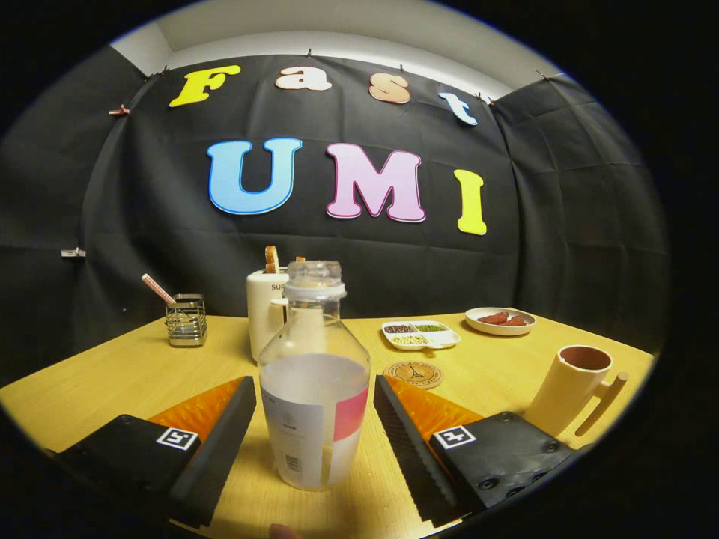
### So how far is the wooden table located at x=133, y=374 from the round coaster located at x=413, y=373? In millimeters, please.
409 mm

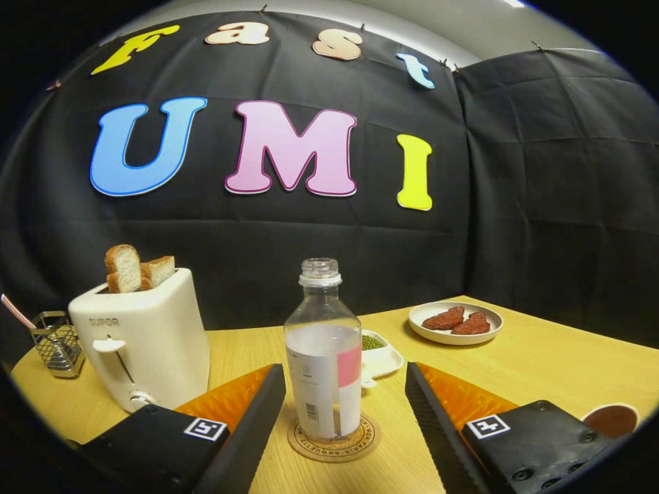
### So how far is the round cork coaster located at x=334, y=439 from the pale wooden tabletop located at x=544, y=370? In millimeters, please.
331 mm

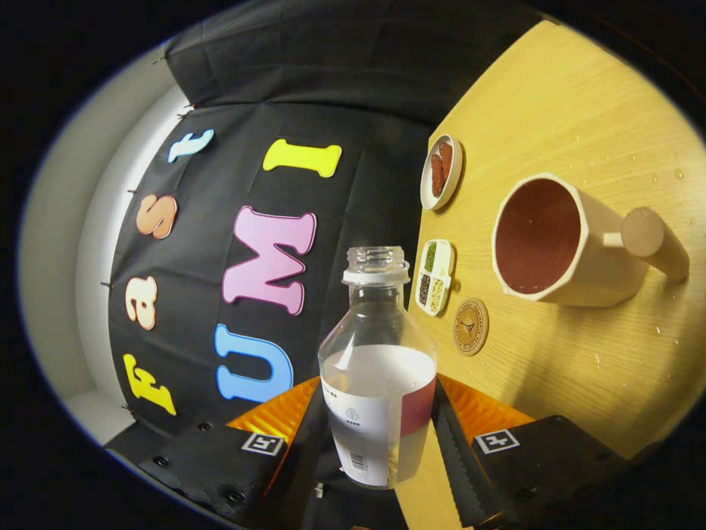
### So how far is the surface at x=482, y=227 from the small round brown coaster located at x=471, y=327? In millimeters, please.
194 mm

